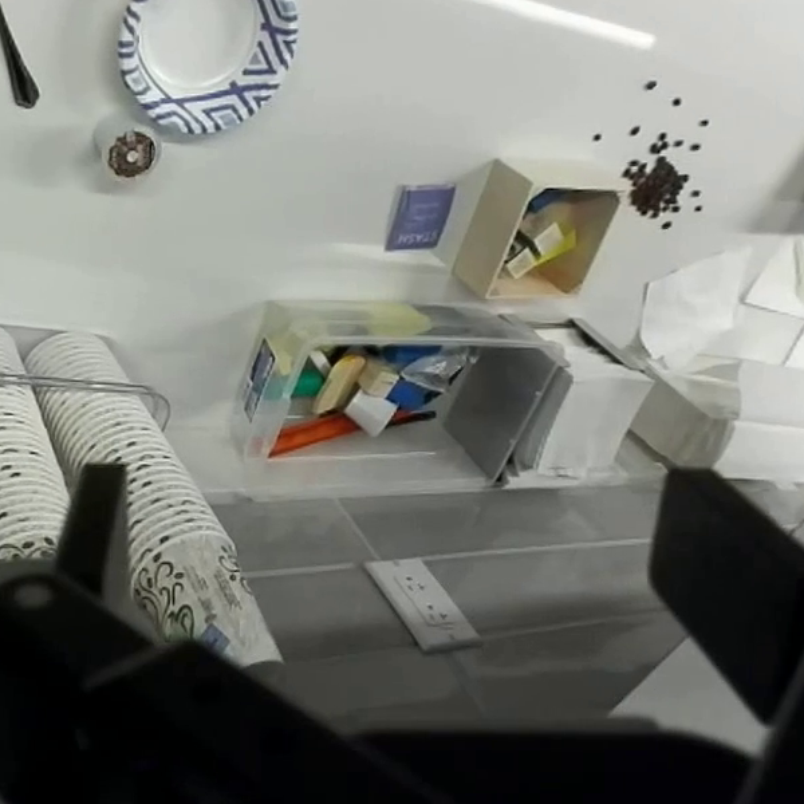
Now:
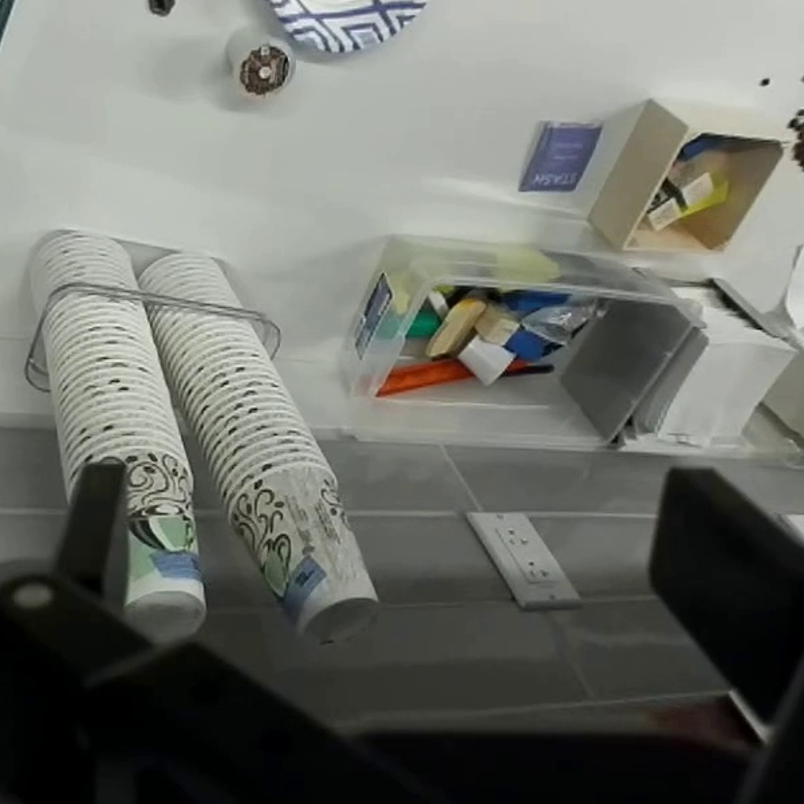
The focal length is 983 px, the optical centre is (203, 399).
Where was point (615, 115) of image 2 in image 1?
[466, 176]
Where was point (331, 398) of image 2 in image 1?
[225, 463]
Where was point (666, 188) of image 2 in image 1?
[520, 239]
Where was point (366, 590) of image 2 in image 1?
[270, 652]
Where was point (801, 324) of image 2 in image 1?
[657, 355]
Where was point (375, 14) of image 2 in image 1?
[233, 96]
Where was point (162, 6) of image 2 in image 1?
[27, 99]
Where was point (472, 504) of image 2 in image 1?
[369, 554]
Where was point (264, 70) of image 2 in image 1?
[131, 154]
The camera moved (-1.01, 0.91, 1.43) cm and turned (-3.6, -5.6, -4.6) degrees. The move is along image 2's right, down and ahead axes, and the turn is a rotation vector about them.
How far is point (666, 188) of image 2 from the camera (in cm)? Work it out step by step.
Match in image 1: (520, 239)
Lens distortion: small
Corrected for the turn = (520, 239) rotated by (3.6, 5.6, 4.6) degrees = (650, 199)
Parallax in x = 650 - 666 = -16 px
Pixels from centre = 650 - 203 = 447 px
Depth = (focal length * move right - pixels from centre * move ahead) / parallax = (983 * (-1.01) - 447 * 1.43) / (-16) = (-992.83 - 639.21) / (-16) = -1632.04 / (-16) = 102.0 cm
